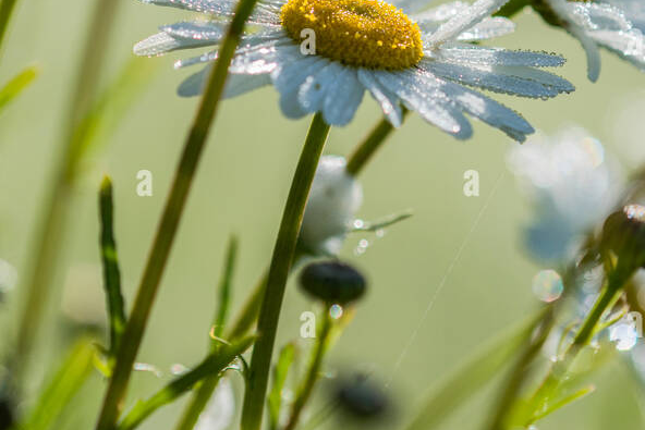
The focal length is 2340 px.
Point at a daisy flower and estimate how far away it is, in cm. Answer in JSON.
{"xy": [356, 44], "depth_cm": 23.6}
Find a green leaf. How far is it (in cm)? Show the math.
Position in the image: (111, 265)
Opposite edges: (104, 177), (116, 354)
Apparent size = √((116 − 104)² + (354 − 177)²) = 177 px
Real size ≈ 1.8 cm
Depth = focal length × real size ÷ apparent size = 2340 × 1.8 ÷ 177 = 23.8 cm
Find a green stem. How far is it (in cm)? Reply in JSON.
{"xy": [213, 98], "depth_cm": 21.7}
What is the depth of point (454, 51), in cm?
24.5
